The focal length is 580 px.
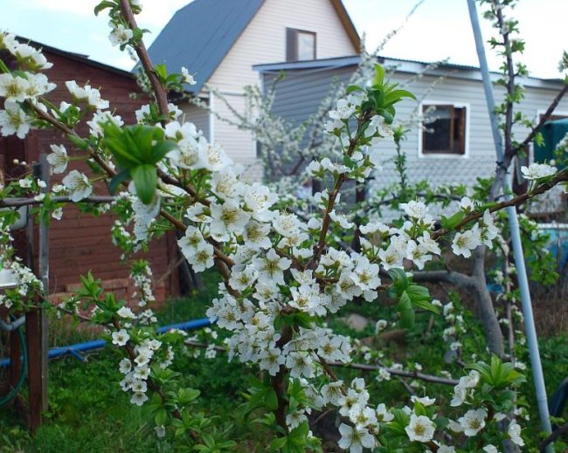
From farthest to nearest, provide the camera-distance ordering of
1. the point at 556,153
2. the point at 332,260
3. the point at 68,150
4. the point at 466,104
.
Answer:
the point at 466,104, the point at 68,150, the point at 556,153, the point at 332,260

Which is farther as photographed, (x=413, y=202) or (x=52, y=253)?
(x=52, y=253)

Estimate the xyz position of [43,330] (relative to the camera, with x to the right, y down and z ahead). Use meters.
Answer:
(-1.50, 0.65, 3.61)

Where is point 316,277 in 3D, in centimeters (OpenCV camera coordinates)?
(8, 13, 150)

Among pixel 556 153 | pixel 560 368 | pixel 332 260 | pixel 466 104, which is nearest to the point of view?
pixel 332 260

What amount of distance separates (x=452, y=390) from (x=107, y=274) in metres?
3.96

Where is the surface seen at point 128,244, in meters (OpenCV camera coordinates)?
(-1.01, 0.12, 3.77)

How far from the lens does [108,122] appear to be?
112cm

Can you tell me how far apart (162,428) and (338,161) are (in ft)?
3.56

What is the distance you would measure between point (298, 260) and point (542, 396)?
181 cm

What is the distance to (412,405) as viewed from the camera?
11.9 ft

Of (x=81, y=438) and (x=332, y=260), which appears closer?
(x=332, y=260)

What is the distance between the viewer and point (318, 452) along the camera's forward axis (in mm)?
1724

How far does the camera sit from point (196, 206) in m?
1.34

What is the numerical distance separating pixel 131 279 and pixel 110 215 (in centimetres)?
74

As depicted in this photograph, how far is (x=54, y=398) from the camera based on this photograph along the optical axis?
3928mm

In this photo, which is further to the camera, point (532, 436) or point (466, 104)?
point (466, 104)

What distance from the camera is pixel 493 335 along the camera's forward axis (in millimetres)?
2967

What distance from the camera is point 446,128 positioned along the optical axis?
492 inches

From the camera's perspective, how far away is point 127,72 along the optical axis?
6352mm

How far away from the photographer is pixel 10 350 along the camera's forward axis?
152 inches

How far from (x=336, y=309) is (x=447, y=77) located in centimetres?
1139

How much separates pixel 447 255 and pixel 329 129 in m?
5.38
